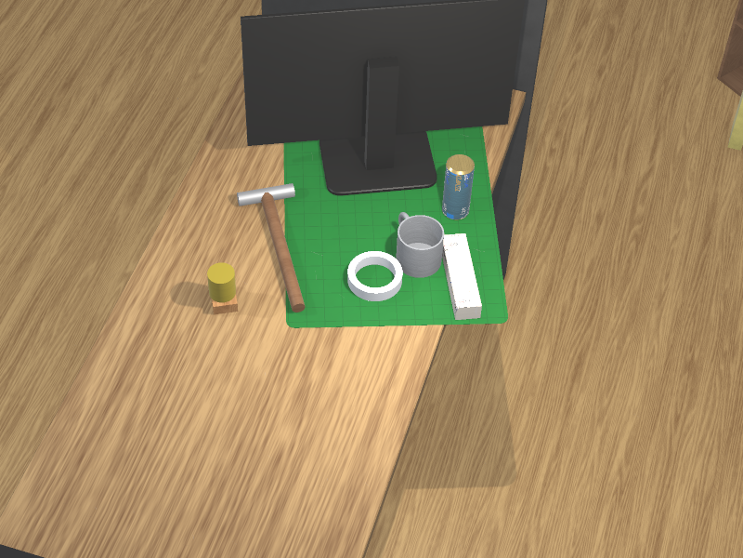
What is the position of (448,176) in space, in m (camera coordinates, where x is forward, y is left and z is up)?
(2.749, -0.144, 0.193)

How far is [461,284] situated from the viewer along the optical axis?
2.681 meters

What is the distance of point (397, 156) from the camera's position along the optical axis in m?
2.920

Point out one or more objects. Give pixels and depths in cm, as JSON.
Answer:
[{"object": "hammer", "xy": [277, 235], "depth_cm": 275.9}, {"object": "cylinder", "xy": [221, 282], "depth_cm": 261.6}]

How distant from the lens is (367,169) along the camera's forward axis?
289.3 centimetres

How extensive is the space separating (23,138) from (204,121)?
1.561 ft

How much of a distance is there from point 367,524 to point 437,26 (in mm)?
912

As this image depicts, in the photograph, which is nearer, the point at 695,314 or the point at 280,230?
the point at 280,230

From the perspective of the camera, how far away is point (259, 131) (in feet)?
9.208

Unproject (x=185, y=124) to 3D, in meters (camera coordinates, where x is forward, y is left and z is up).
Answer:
(3.890, 0.496, 0.412)

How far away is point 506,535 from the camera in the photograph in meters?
3.126

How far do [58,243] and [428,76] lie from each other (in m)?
1.261

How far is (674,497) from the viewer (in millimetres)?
3197

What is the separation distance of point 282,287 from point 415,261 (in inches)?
9.89

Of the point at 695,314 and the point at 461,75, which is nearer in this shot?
the point at 461,75

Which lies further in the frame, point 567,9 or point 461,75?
point 567,9

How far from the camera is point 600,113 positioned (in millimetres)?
3957

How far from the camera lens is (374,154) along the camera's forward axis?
286.4 centimetres
